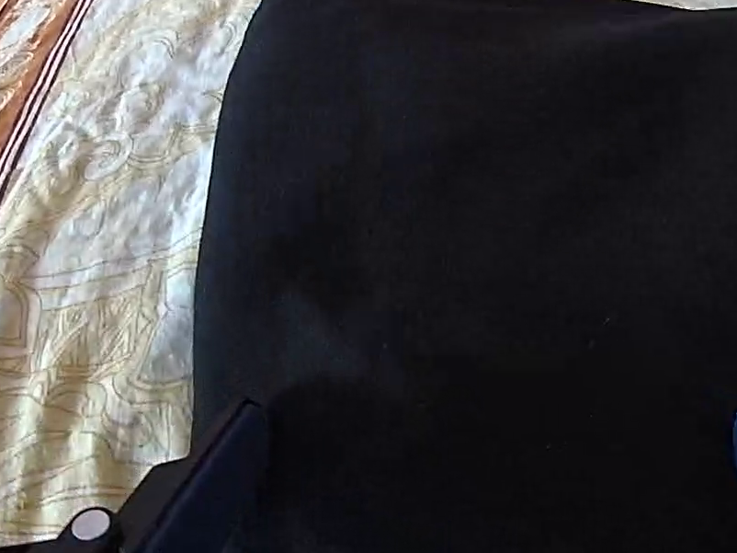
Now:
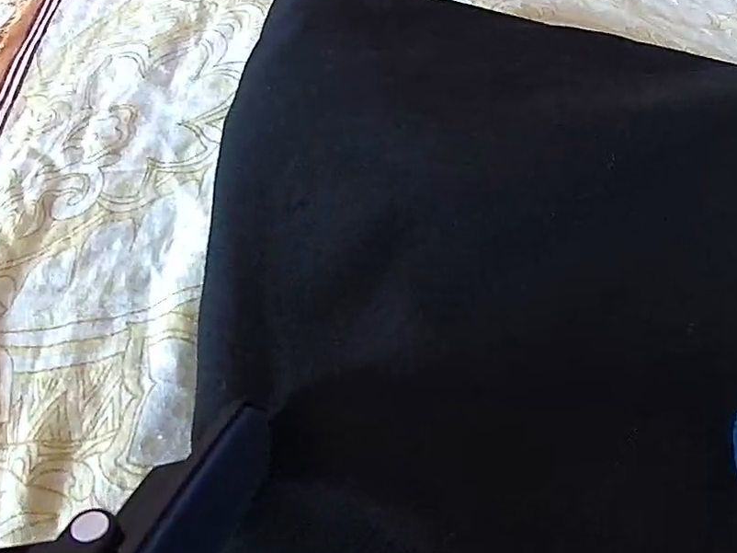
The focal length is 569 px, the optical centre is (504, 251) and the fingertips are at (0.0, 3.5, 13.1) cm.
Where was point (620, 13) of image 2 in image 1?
out of view
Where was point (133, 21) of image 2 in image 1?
[162, 11]
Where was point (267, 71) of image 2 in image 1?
[262, 36]
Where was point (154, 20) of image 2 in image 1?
[182, 9]
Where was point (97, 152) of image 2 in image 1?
[128, 121]
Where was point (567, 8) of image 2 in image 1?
out of view
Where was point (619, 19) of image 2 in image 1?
out of view
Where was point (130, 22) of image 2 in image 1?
[160, 12]
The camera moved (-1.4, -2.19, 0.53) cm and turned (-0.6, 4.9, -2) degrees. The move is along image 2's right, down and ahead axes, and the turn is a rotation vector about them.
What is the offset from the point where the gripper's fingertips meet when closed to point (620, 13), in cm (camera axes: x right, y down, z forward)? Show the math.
Match in image 1: out of view, so can't triangulate
Depth ≈ 26.7 cm
Right of the camera ≈ 5.9 cm
Down from the camera ≈ -12.1 cm
Offset = (right, down, depth) - fingertips = (5.9, -12.1, 26.7) - (0.0, 3.5, 13.1) = (5.9, -15.6, 13.6) cm
Between the fingers? no
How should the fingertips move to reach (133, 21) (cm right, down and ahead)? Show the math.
Match in image 1: (162, 11)
Lens distortion: too large to triangulate
Depth ≈ 20.7 cm
Right of the camera ≈ -17.2 cm
Down from the camera ≈ -10.7 cm
Offset = (right, down, depth) - fingertips = (-17.2, -10.7, 20.7) - (0.0, 3.5, 13.1) = (-17.2, -14.2, 7.6) cm
Between the fingers? no
